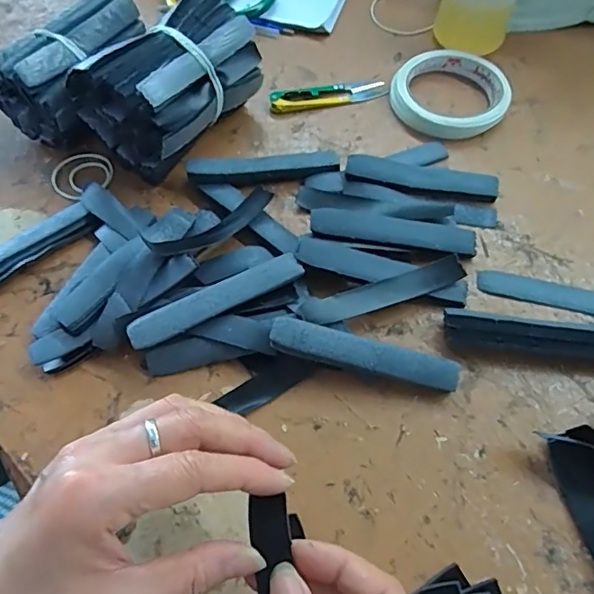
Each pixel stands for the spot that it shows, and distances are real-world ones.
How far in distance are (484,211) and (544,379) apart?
0.440ft

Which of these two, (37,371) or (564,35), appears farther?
(564,35)

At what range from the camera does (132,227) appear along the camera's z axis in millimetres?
369

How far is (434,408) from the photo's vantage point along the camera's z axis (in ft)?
1.074

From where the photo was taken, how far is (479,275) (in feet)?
1.226

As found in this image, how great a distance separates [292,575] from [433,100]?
39.1cm

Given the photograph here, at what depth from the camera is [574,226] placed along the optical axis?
0.395 metres

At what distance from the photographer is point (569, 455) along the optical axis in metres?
0.306

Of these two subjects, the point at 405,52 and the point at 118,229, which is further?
the point at 405,52

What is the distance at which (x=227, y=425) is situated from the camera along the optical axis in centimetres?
24.4

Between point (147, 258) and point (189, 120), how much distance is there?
10.6 cm

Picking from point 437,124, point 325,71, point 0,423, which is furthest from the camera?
point 325,71

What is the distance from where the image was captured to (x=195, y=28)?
39.2cm

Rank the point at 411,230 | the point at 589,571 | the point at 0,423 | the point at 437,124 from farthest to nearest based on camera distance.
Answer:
the point at 437,124, the point at 411,230, the point at 0,423, the point at 589,571

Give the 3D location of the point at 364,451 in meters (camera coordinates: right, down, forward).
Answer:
(0.040, 0.091, 0.315)

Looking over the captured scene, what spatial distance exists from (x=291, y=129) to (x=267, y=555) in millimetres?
329

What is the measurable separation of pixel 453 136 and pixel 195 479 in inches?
13.62

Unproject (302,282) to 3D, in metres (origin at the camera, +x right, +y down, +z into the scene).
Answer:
(0.003, -0.010, 0.358)

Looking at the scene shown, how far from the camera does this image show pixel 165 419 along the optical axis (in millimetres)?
236

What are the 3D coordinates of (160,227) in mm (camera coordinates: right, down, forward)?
(-95, -49, 371)

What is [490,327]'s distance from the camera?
33.2 cm

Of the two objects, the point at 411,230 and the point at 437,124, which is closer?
the point at 411,230

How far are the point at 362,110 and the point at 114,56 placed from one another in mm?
204
